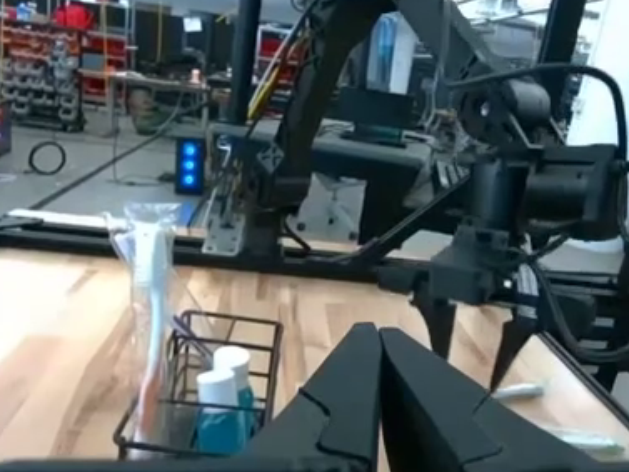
Operator: Find the distance between the point at (59, 341) and the camera. Measure in centimeters. Digits only.
Robot: 54.2
Operator: Find the distance between the point at (586, 192) and the camera. Measure in centimeters. Digits only.
Robot: 41.8
Operator: Find the distance between the point at (528, 269) and the camera. Measure in centimeters. Digits only.
Robot: 48.3
Operator: Find the distance between the point at (469, 115) and the camera. Measure in centimeters. Digits only.
Robot: 47.3
Operator: Find the distance between the point at (254, 154) and the camera. Measure in centimeters. Digits only.
Robot: 73.5
Operator: Find the distance between the point at (211, 426) and the camera. Measure in centimeters. Digits only.
Robot: 32.3
Operator: At what distance from the camera does the point at (526, 199) appear in centimeters? Digits only.
Robot: 45.4
